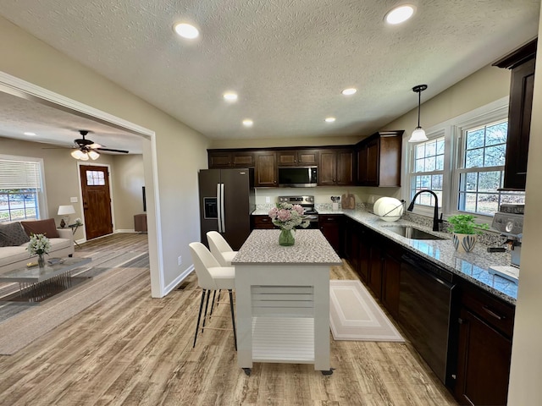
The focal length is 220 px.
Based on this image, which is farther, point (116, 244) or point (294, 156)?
point (116, 244)

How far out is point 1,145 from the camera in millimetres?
4184

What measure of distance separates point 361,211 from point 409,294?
2708 mm

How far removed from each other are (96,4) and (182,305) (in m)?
2.77

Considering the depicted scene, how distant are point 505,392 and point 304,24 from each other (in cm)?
229

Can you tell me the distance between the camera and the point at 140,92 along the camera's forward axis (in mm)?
2396

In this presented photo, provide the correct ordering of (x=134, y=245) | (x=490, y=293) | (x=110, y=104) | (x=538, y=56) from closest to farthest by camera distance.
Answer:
(x=538, y=56), (x=490, y=293), (x=110, y=104), (x=134, y=245)

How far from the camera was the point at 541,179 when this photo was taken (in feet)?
2.34

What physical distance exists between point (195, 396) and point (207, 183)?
3219 mm

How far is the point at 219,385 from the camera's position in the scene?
63.8 inches

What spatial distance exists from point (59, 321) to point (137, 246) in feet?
10.2

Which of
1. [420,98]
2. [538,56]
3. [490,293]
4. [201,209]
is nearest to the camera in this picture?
[538,56]

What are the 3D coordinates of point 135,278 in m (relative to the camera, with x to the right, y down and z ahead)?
(-2.14, 1.19, 3.49)

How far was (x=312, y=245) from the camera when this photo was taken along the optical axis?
2.08m

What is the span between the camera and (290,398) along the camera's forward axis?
150cm

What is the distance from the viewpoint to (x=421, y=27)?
1.44 meters

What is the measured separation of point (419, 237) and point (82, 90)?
3612mm

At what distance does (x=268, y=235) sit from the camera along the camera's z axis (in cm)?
254

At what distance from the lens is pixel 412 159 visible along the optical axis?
324 cm

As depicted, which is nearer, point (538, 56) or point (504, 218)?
point (538, 56)

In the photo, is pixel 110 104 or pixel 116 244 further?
pixel 116 244

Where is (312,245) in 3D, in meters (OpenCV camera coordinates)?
(0.39, 0.40, 2.08)

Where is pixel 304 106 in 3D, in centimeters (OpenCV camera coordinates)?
(44, -126, 290)
